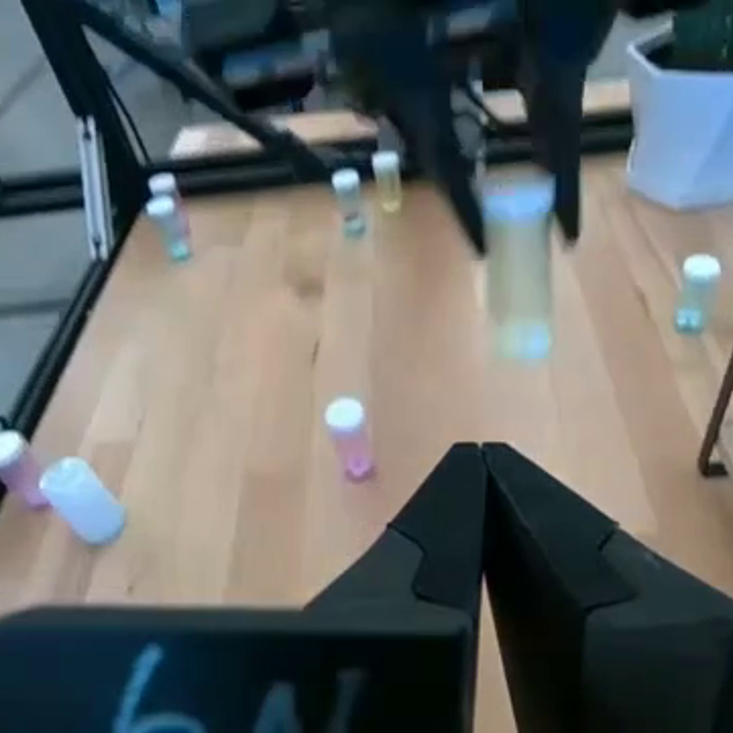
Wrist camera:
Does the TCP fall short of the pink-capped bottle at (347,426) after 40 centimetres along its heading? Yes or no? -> No.
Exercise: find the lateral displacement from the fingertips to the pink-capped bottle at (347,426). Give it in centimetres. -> Left: 5.5 centimetres.
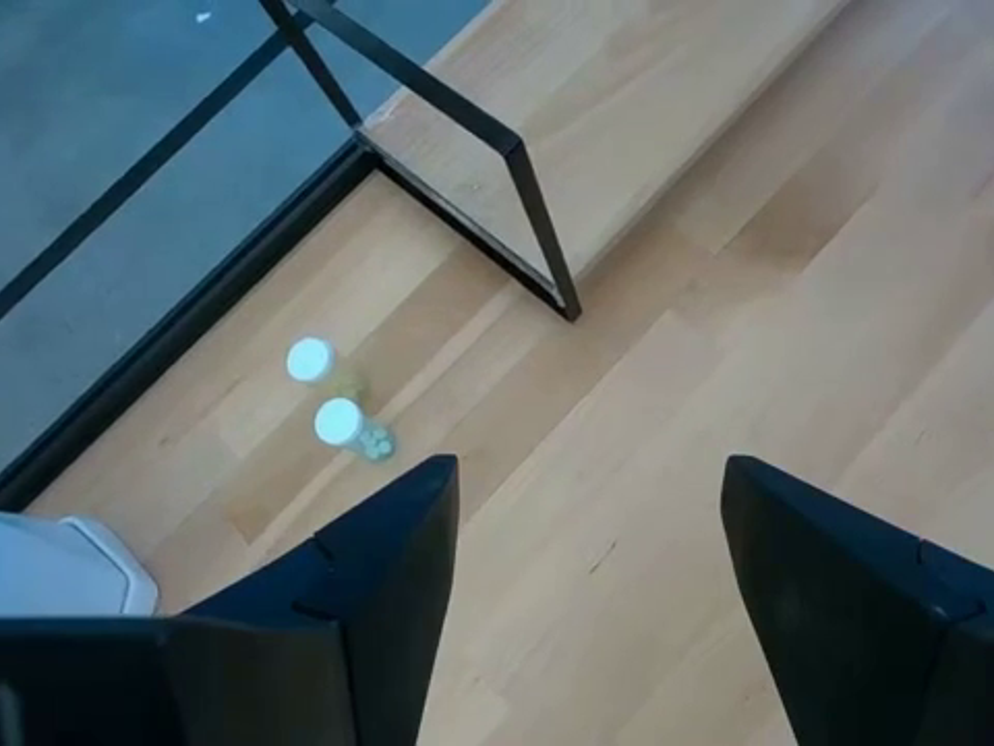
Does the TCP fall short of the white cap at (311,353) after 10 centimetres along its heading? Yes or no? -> Yes.
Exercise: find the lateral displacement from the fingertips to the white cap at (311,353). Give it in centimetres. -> Left: 13.8 centimetres.
